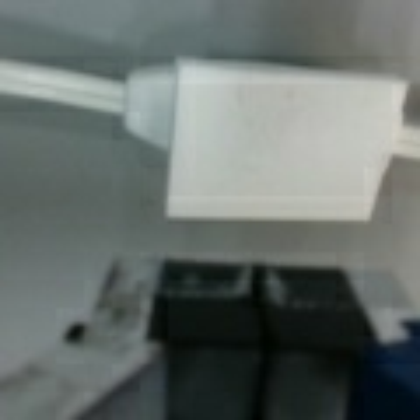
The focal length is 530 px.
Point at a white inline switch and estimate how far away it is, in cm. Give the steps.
Position in the image: (271, 145)
Opposite edges: (155, 140), (397, 140)
Span in the image = 397 - 155 = 242 px
True span ≈ 4.8 cm
Distance = focal length * true span / span in the image = 530 * 4.8 / 242 = 10.5 cm
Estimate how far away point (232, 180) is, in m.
0.10
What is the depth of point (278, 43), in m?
0.12
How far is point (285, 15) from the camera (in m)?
0.12
